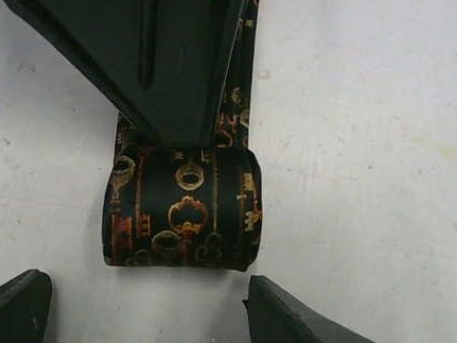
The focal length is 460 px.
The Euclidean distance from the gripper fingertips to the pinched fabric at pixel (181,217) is 3.0 centimeters.
